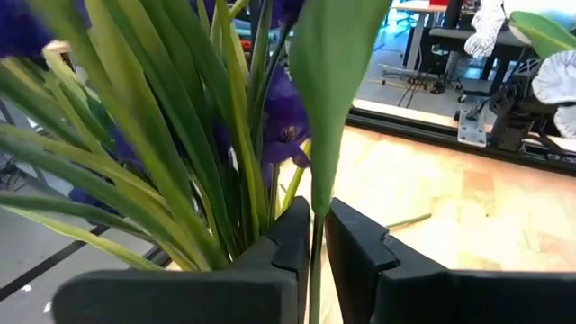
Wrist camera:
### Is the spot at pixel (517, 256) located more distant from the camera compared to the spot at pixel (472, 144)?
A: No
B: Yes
A

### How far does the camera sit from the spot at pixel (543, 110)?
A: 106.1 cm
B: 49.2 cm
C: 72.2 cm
B

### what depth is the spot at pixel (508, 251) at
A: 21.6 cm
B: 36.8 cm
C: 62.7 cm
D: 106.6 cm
B

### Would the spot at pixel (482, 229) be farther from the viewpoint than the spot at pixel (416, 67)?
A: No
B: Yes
A

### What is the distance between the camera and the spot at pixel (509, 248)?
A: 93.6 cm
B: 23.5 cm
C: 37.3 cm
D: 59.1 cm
C

